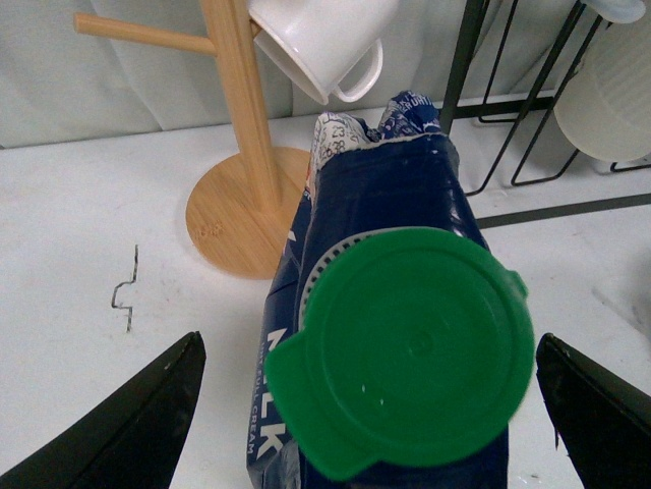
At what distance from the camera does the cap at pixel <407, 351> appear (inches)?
2.1 inches

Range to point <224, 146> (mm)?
366 millimeters

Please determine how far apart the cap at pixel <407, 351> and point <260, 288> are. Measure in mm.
239 millimeters

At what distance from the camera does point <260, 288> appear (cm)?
28.4 centimeters

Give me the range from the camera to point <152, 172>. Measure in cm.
34.9 centimeters

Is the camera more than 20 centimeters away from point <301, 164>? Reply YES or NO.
YES

